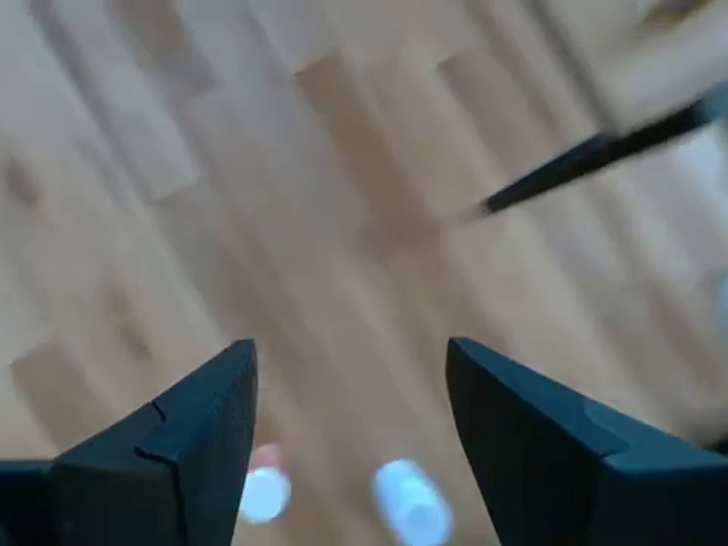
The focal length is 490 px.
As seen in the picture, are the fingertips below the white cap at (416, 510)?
No.
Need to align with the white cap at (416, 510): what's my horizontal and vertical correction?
Move 47 millimetres to the right and 162 millimetres down to align with the white cap at (416, 510).
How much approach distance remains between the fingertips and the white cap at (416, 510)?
I'd say 111 millimetres.
